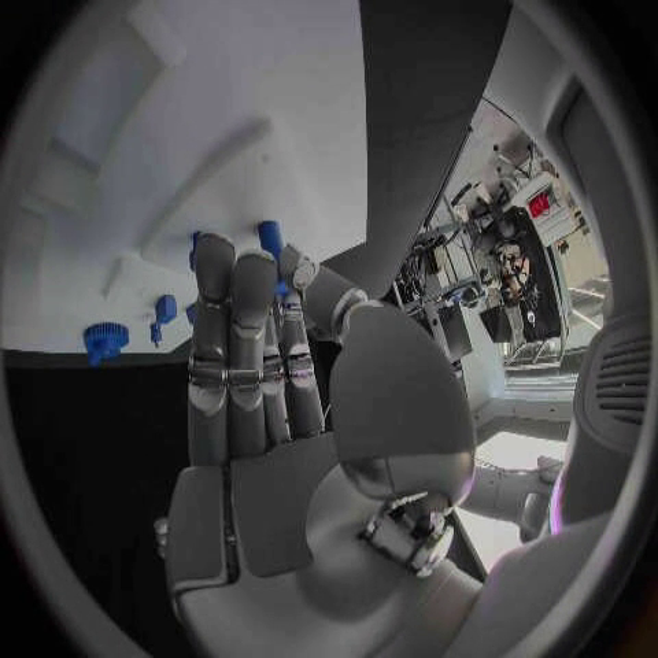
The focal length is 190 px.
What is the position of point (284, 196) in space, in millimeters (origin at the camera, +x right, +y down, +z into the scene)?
(-26, -70, 108)

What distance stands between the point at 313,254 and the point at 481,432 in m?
3.354

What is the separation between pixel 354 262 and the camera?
27.3cm

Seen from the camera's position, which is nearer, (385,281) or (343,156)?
(343,156)

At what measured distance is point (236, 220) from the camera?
0.348ft

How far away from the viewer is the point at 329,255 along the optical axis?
0.700 ft

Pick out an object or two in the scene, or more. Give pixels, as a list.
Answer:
- board [165, 124]

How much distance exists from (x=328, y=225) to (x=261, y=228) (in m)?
0.067

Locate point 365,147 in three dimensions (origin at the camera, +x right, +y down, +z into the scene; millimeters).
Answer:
(26, -92, 93)

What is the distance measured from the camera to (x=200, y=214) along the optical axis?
0.289ft

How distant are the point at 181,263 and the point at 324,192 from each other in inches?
4.70

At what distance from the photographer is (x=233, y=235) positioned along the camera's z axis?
4.62 inches

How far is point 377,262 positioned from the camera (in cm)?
30.3

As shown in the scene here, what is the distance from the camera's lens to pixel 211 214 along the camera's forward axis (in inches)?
3.65

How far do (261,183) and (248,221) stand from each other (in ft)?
0.093

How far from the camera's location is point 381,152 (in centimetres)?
10.6

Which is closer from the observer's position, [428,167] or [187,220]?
[187,220]

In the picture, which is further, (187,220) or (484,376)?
(484,376)
